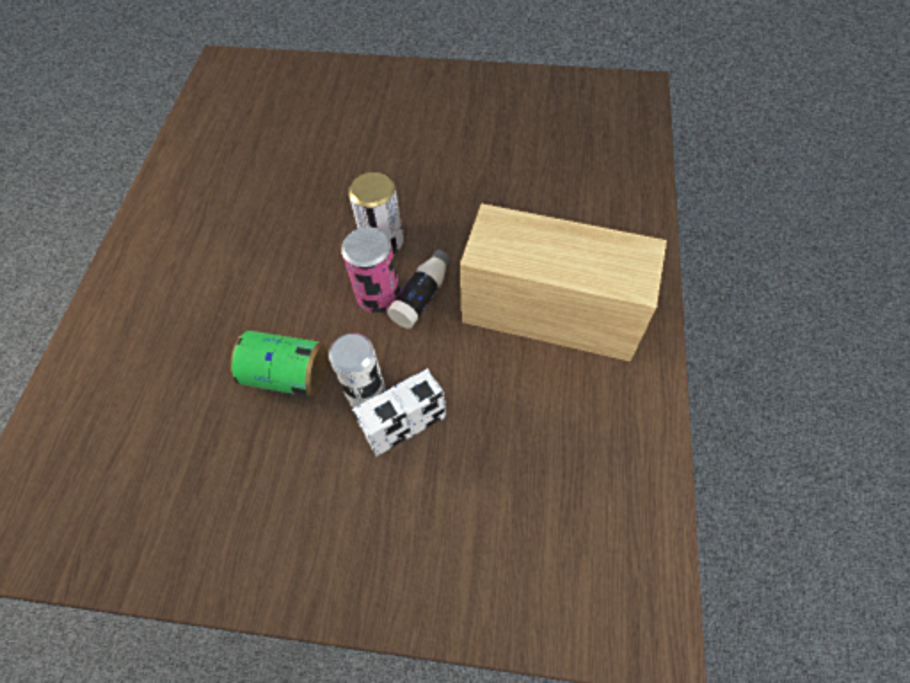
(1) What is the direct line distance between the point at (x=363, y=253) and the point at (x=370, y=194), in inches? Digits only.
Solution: 4.0
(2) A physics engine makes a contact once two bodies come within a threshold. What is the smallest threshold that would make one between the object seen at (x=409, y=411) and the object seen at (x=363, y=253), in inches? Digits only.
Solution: 5.8
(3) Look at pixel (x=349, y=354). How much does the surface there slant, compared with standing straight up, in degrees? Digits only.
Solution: 90
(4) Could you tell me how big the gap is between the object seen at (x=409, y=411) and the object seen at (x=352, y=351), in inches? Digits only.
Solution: 0.5
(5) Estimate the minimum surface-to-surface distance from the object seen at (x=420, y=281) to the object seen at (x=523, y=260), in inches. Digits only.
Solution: 1.6
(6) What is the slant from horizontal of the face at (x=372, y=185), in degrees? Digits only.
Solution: 0
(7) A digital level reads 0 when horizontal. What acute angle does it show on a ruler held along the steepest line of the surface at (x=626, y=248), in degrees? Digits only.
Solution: 0
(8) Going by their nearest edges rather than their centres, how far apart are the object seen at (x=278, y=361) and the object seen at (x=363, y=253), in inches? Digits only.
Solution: 3.5
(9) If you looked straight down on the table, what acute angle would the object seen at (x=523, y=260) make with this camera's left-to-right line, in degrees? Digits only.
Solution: 16
